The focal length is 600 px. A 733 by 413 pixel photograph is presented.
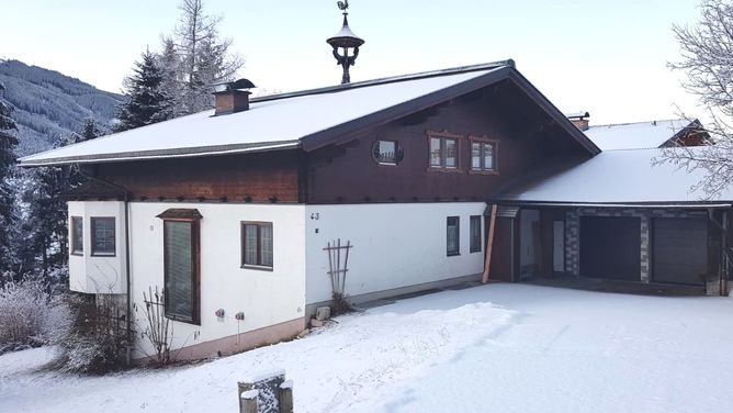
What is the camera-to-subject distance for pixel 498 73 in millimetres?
15180

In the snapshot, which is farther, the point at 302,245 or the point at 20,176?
the point at 20,176

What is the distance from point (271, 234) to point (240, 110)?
6611mm

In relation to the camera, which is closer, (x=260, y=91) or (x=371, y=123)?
(x=371, y=123)

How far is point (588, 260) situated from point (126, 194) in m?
13.2

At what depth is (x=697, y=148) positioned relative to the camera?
1670 centimetres

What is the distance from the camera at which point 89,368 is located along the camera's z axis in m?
14.8

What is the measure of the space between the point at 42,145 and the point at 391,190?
51.1 m

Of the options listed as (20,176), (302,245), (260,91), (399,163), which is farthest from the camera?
(260,91)

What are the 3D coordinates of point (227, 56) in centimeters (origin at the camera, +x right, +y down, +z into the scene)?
(-822, -888, 3575)

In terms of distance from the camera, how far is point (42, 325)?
68.2 ft

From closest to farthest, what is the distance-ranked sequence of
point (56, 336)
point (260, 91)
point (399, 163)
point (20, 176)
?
1. point (399, 163)
2. point (56, 336)
3. point (20, 176)
4. point (260, 91)

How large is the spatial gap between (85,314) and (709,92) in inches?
624

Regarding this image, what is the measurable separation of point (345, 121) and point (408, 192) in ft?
11.5

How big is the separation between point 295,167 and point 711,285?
1004cm

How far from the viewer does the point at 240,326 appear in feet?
43.2

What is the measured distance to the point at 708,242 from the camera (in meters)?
14.0

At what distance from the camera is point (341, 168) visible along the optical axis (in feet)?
41.3

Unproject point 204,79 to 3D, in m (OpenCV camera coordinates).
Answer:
(-9.26, -7.25, 34.53)

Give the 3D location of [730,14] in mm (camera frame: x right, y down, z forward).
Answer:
(7894, -4155, 13094)

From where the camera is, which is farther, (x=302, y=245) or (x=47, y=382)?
(x=47, y=382)

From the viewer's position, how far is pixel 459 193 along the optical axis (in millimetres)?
15891

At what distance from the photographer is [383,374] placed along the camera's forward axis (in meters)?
7.59
